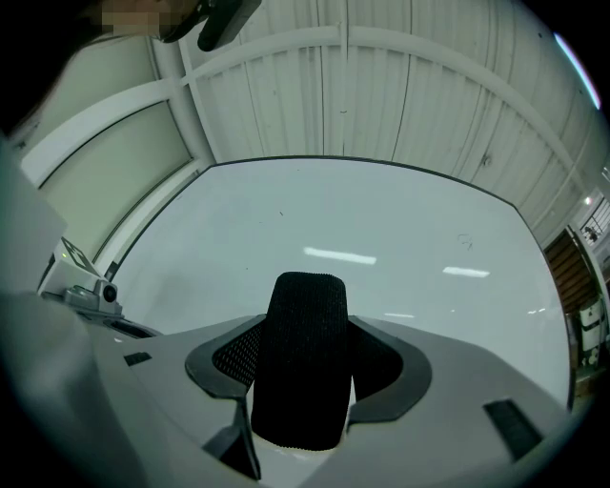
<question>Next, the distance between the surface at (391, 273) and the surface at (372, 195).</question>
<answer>Around 0.159 m</answer>
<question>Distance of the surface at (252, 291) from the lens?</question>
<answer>Around 0.158 m</answer>
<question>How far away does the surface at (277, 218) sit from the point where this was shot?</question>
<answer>Around 0.233 m</answer>
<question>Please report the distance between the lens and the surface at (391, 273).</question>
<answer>Around 0.154 m</answer>
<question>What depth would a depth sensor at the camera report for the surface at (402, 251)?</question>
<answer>Around 0.170 m</answer>
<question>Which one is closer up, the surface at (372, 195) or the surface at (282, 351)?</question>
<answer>The surface at (282, 351)</answer>
